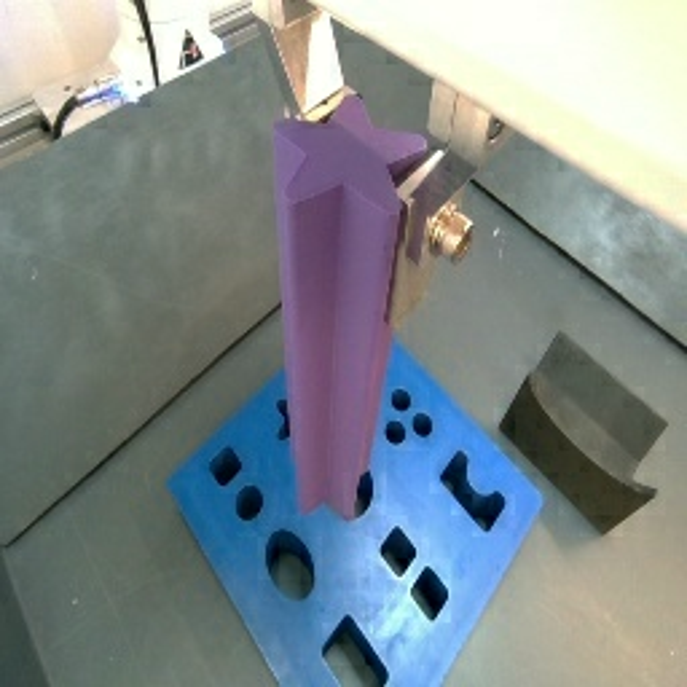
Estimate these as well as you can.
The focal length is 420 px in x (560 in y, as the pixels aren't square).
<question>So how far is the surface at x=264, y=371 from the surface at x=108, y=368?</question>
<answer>roughly 15.1 cm</answer>
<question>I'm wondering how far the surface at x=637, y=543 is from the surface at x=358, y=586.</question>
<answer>roughly 27.4 cm</answer>
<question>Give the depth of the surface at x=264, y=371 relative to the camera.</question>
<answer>roughly 45.7 cm</answer>
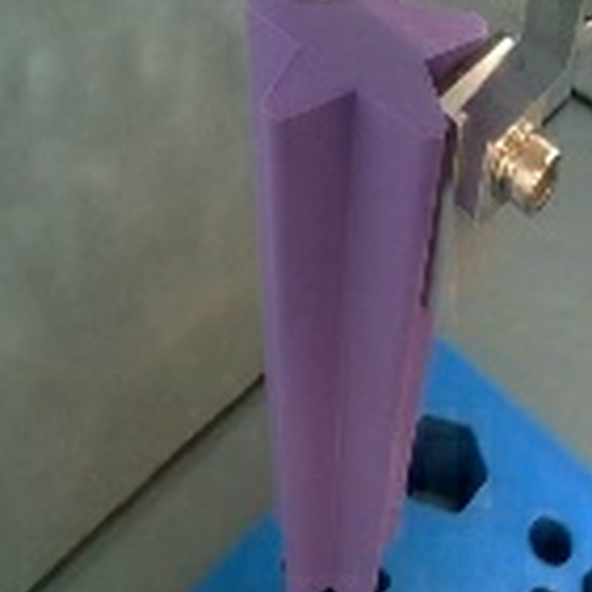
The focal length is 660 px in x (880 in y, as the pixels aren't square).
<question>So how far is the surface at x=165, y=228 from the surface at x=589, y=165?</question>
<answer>roughly 32.6 cm</answer>
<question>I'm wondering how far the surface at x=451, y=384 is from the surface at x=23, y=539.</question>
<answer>roughly 21.5 cm</answer>
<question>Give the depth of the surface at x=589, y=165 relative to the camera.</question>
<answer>roughly 49.2 cm</answer>
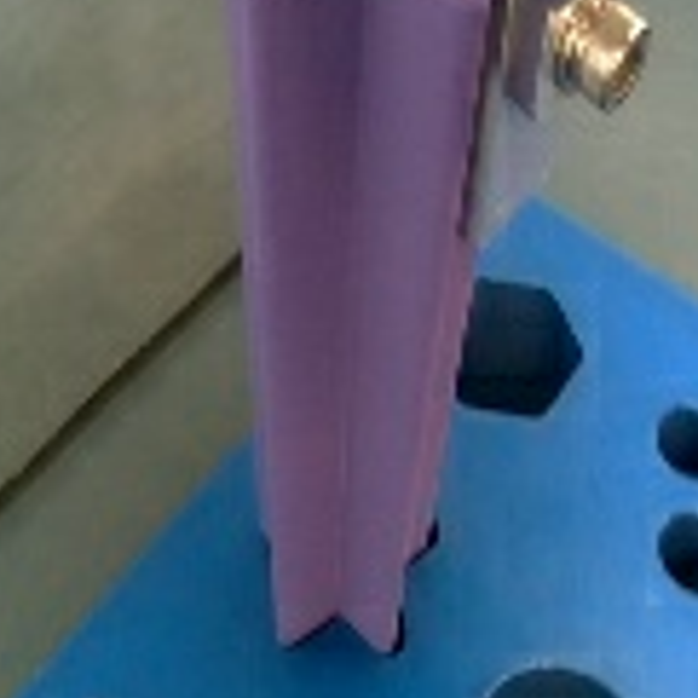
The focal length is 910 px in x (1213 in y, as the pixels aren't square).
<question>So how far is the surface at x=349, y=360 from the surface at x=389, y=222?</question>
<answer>roughly 3.2 cm</answer>
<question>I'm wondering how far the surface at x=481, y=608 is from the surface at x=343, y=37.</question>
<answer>roughly 12.6 cm</answer>
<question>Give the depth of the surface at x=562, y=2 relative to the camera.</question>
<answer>roughly 11.2 cm</answer>
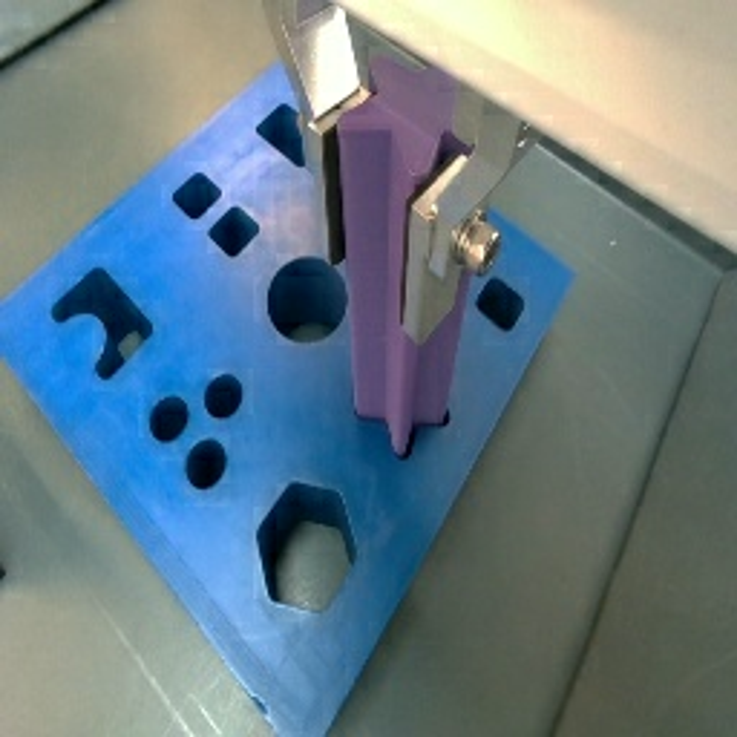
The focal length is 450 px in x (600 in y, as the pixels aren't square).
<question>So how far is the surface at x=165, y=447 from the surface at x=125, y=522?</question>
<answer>roughly 2.8 cm</answer>
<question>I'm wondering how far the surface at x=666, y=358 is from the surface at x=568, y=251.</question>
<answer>roughly 8.4 cm</answer>
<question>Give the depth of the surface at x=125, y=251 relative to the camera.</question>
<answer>roughly 24.5 cm</answer>
